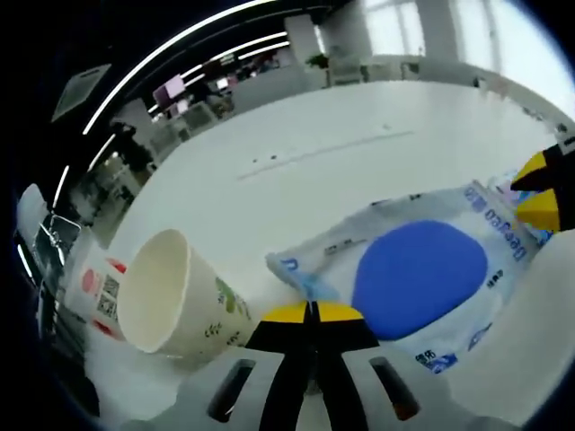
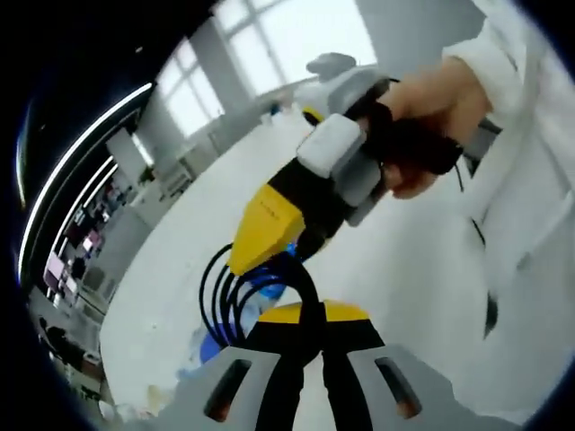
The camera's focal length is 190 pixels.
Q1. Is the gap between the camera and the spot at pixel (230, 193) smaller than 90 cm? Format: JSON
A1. {"answer": true}

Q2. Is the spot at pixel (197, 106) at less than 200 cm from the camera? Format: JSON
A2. {"answer": false}

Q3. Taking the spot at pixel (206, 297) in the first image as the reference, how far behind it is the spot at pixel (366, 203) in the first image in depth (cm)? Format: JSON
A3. {"answer_cm": 10.4}

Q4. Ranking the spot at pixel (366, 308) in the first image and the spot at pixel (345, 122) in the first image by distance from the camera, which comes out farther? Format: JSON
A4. {"answer": "spot at pixel (345, 122) in the first image"}

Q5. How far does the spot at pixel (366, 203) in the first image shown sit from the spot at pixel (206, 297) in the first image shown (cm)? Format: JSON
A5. {"answer_cm": 15.6}

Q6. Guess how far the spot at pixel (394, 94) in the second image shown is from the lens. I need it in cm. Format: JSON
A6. {"answer_cm": 10.0}

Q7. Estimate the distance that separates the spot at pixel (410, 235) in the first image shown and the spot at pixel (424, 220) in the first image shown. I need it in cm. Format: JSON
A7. {"answer_cm": 2.3}

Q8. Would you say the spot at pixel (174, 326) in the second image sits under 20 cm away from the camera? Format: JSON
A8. {"answer": false}

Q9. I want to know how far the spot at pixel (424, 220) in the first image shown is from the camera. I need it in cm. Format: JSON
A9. {"answer_cm": 13.3}

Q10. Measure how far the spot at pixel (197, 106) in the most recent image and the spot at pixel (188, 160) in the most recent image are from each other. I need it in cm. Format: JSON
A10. {"answer_cm": 106.2}

